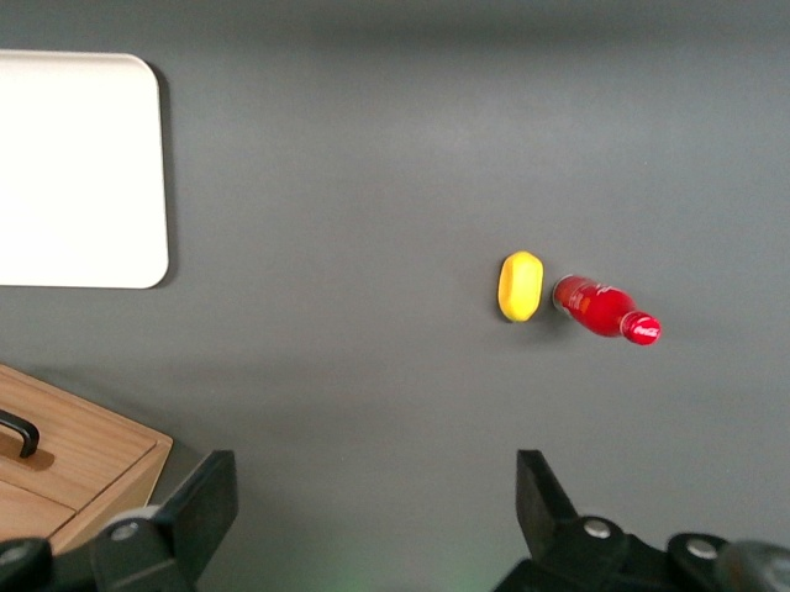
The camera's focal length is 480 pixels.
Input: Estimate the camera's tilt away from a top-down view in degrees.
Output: about 9°
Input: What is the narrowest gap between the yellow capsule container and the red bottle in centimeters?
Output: about 1.9 centimeters
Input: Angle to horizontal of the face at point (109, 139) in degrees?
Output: about 0°
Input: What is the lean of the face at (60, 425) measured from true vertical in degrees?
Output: about 3°
